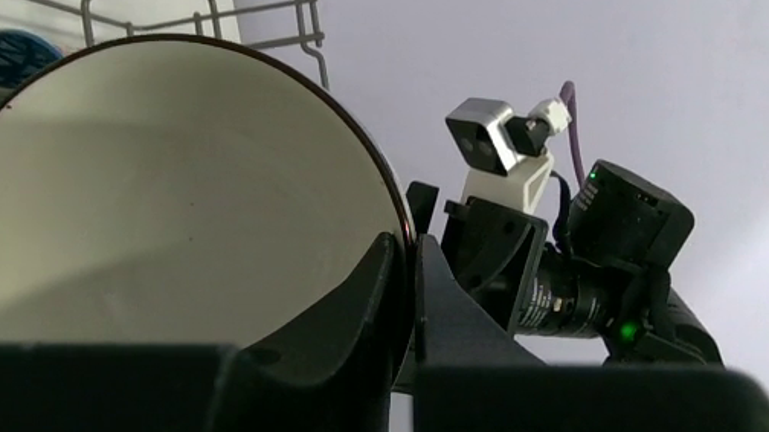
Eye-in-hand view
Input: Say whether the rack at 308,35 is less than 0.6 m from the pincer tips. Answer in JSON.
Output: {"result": true}
